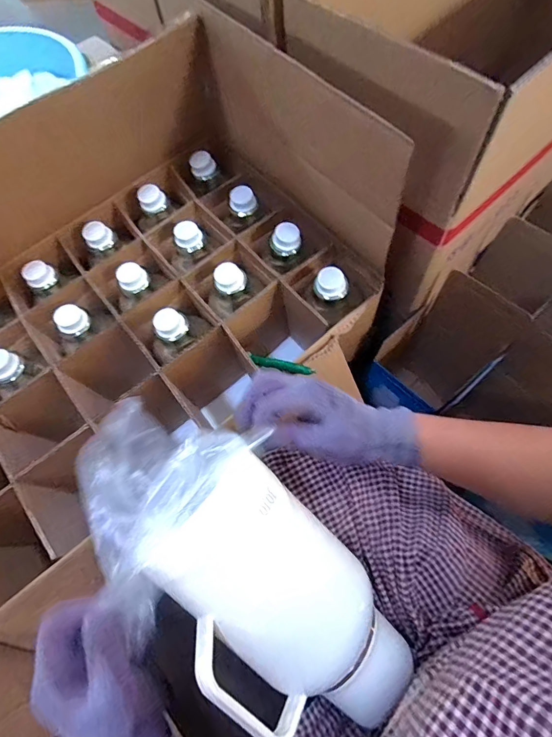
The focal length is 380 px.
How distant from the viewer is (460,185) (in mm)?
415

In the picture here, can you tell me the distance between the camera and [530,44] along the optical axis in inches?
32.53

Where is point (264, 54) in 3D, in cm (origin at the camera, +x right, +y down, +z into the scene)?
(-1.4, -37.0, 44.4)

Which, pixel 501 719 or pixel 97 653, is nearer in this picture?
pixel 501 719

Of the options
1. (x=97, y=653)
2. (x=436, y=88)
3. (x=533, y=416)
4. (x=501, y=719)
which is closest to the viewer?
(x=501, y=719)

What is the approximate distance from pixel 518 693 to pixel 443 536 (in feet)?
0.637

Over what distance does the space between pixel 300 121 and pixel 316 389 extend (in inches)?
13.94

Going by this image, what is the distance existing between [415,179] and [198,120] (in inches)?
16.88

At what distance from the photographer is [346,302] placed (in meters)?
0.583

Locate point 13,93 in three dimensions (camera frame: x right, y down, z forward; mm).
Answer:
(-469, -493, 682)

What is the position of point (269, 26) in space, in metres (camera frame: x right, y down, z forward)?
(-0.008, -0.418, 0.460)

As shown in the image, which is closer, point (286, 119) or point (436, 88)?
point (436, 88)

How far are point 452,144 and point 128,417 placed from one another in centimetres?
43.4

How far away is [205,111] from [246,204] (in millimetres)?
181

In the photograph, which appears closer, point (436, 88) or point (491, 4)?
point (436, 88)

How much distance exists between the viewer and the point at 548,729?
6.48 inches

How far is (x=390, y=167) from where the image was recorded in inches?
15.56

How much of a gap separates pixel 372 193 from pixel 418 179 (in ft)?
0.186

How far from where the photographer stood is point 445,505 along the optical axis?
1.310ft

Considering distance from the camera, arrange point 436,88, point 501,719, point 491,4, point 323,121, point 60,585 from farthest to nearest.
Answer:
point 491,4
point 60,585
point 323,121
point 436,88
point 501,719

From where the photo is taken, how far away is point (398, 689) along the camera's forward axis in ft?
1.030

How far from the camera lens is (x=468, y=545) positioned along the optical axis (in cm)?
38.0

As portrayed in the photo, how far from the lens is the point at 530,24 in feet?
2.628
